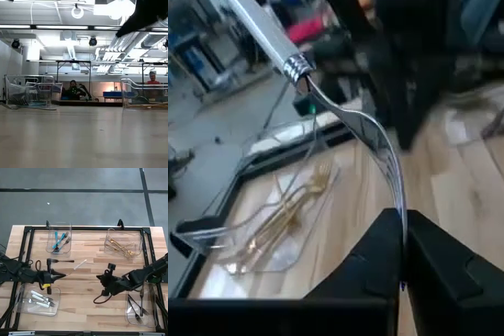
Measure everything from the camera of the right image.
distance between the spot at (184, 211) and the spot at (328, 250) (metres): 3.02
the spot at (247, 208) z-depth (metres): 0.70
viewer distance to the spot at (182, 146) (metres): 4.75
further back: the spot at (197, 292) or the spot at (202, 150): spot at (202, 150)
the spot at (328, 250) z distance from camera (metres): 0.50
